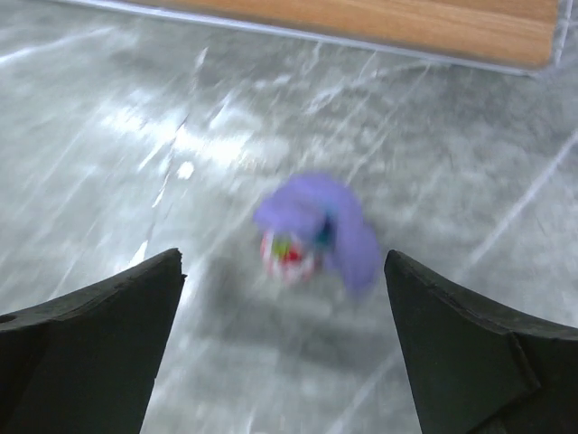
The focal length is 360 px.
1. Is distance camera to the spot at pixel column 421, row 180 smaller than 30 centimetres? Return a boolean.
true
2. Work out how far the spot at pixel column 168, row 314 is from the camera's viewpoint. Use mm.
Approximately 134 millimetres.
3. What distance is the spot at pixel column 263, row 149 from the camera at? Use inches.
About 6.9 inches.
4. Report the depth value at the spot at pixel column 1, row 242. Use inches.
It's 6.9 inches away.
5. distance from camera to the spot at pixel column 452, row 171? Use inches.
7.0 inches.
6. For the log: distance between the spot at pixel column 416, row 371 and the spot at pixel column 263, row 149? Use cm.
About 11.7 centimetres.
